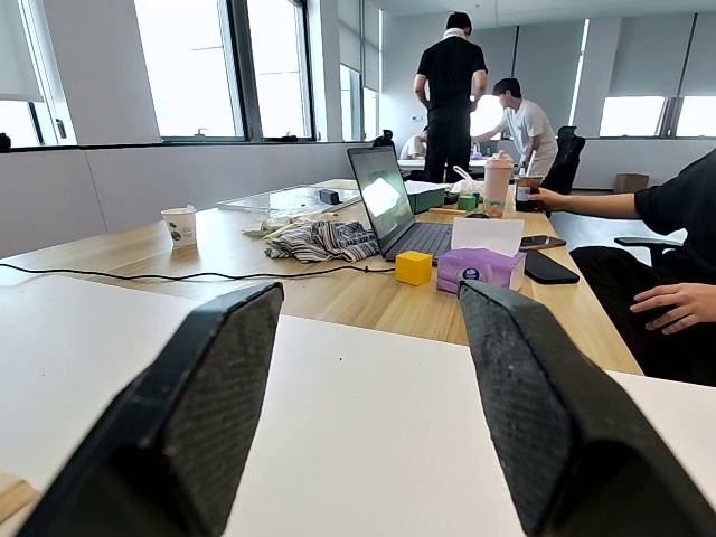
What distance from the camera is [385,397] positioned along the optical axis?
13.22 inches

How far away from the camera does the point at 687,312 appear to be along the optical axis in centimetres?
60.7

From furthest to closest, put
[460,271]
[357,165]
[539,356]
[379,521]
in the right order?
[357,165]
[460,271]
[379,521]
[539,356]

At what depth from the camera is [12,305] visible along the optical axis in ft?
1.722

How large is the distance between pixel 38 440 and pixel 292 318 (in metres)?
0.275

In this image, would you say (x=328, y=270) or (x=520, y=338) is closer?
(x=520, y=338)

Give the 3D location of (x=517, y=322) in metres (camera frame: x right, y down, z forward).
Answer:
(0.030, 0.009, 0.068)

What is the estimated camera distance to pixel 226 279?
67.1cm

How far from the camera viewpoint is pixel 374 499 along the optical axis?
239 mm

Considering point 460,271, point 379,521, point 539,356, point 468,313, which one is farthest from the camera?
point 460,271

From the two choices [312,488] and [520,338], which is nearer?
[520,338]

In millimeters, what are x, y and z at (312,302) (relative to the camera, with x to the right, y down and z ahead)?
(-90, 40, 574)

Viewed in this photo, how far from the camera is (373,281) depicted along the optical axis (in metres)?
0.660

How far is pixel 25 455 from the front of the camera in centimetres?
27.0

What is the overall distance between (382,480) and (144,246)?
87.4cm

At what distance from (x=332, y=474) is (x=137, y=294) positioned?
48.4 cm

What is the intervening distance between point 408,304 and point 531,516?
20.07 inches

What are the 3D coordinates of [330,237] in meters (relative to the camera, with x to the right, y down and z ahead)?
(-0.083, -0.098, 0.800)

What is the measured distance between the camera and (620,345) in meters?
0.443

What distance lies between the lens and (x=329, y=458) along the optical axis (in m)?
0.271

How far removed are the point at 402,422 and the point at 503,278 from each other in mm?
326

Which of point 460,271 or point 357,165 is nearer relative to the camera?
point 460,271

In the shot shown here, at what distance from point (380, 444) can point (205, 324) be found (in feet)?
0.838
